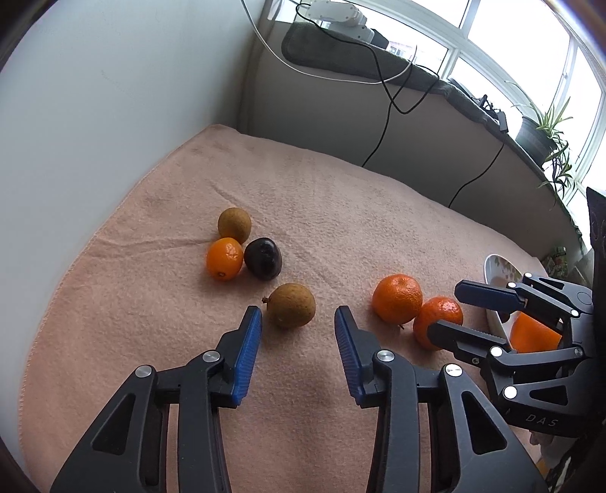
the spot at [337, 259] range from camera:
0.18 metres.
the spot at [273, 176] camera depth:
0.23 metres.
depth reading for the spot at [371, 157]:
0.41 metres.
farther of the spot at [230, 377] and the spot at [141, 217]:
The spot at [141, 217].
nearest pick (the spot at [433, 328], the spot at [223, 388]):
The spot at [223, 388].
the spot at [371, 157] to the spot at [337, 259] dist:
0.32 metres.
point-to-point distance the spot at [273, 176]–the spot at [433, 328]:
0.20 metres.
